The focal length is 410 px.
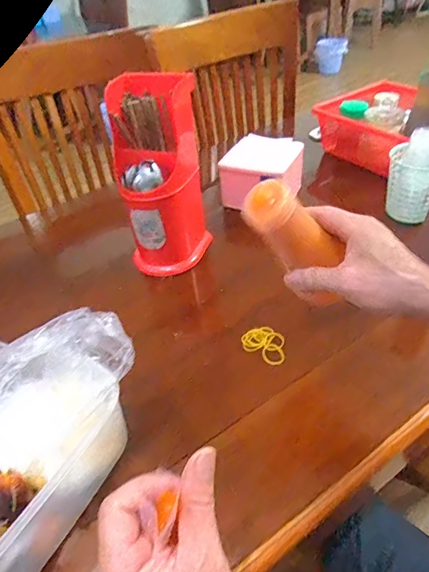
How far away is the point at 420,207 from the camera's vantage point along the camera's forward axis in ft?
2.233

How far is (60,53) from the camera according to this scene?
0.874 m

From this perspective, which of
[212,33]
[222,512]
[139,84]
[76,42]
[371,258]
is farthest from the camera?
[212,33]

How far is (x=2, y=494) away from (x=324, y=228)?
0.386 metres

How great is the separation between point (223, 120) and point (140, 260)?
556 millimetres

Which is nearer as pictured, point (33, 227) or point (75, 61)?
point (75, 61)

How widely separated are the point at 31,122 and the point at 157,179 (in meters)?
0.532

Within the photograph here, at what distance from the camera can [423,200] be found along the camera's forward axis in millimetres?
669

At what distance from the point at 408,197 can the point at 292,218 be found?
412 millimetres

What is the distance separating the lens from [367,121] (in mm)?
802

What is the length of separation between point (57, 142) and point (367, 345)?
0.830 meters

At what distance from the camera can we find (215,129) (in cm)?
106.3

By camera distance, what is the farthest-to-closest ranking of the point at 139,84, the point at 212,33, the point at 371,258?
the point at 212,33 > the point at 139,84 > the point at 371,258

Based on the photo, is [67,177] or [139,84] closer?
[139,84]

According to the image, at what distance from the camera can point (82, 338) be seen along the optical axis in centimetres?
38.2

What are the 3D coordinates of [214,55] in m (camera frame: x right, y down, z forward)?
(-0.001, -0.555, 1.001)

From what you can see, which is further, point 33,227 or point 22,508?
point 33,227

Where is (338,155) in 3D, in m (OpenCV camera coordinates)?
(0.272, -0.286, 0.910)

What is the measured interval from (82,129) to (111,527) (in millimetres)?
931

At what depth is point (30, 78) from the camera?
890 millimetres

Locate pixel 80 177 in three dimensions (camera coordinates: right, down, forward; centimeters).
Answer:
(-33.9, -27.5, 104.6)

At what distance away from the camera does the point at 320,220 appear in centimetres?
39.7

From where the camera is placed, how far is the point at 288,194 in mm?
356
